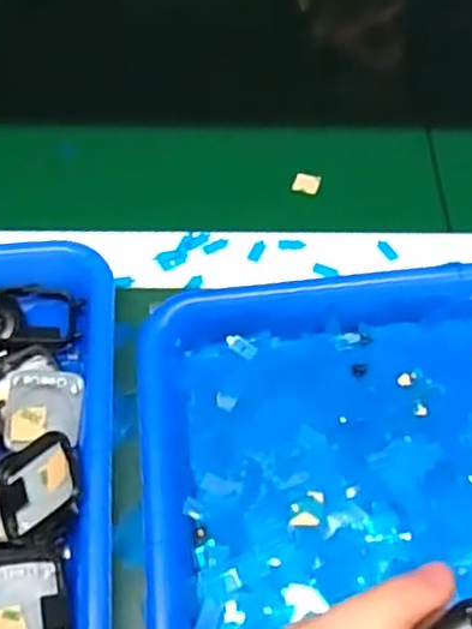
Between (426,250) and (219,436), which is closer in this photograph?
(219,436)

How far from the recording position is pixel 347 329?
0.38 metres

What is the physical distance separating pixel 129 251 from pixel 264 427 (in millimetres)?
136

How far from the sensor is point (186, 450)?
0.35 metres

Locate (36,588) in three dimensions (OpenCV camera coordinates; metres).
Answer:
(-0.083, 0.114, 0.319)

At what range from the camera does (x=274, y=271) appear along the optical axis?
416 mm

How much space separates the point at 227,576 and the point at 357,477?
2.89 inches

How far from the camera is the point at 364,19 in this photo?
106.4cm

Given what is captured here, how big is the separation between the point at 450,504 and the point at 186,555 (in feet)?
0.40

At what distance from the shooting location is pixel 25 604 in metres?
0.31

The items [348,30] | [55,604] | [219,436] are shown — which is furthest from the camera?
[348,30]

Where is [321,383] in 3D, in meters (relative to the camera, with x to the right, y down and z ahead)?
(0.044, 0.035, 0.371)

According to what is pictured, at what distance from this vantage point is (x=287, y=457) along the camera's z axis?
1.146 ft

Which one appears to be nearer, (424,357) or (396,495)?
(396,495)

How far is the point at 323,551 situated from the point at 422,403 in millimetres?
89

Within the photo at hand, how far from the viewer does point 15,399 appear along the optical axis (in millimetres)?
345

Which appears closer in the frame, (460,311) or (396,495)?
(396,495)

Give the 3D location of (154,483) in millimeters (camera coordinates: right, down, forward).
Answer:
(-35, 73, 325)

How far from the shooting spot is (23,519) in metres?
0.32

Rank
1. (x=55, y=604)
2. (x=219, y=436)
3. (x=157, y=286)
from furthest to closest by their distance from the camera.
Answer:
(x=157, y=286), (x=219, y=436), (x=55, y=604)

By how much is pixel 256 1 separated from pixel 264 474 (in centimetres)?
90.2

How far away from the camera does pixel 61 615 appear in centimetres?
31.1

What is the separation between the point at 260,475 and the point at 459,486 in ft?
0.30
